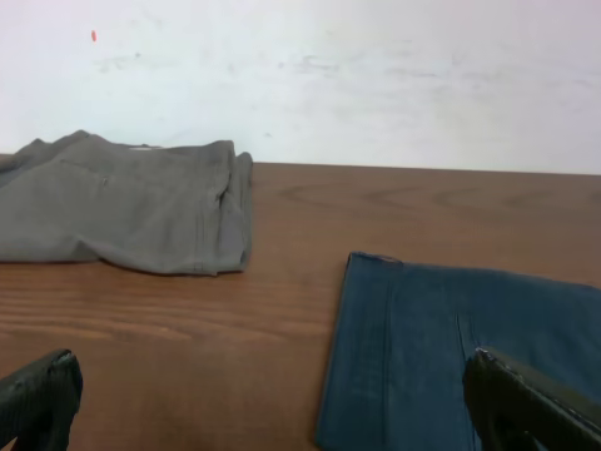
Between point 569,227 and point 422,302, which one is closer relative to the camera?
point 422,302

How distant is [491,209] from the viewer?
54.7 cm

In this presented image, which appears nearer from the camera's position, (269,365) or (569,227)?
(269,365)

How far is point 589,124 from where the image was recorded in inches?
24.63

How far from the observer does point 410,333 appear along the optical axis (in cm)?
32.9

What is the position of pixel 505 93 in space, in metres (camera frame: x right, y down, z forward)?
(0.286, -0.186, 0.586)

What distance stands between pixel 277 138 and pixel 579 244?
1.310 ft

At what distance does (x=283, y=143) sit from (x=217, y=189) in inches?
7.41

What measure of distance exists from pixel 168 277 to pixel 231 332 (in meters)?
0.09

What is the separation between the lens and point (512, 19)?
537 mm

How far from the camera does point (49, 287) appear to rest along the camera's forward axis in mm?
341

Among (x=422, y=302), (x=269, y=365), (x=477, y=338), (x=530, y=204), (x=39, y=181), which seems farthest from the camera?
(x=530, y=204)

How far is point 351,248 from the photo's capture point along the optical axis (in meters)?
0.44

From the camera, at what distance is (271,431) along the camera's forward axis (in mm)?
256

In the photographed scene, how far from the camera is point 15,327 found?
0.984ft

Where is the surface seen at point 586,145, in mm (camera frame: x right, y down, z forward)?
(436, -122, 644)

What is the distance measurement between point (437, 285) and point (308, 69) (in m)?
0.33
